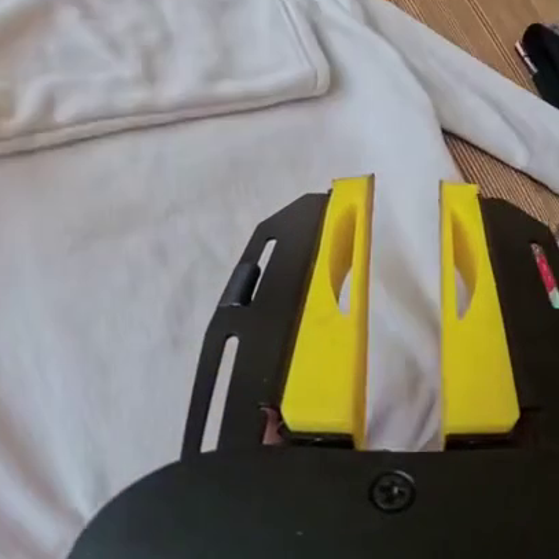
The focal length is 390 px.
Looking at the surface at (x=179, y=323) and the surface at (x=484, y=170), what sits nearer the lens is the surface at (x=179, y=323).
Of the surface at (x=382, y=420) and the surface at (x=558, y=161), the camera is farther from the surface at (x=558, y=161).
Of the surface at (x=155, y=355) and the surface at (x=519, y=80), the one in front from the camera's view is the surface at (x=155, y=355).
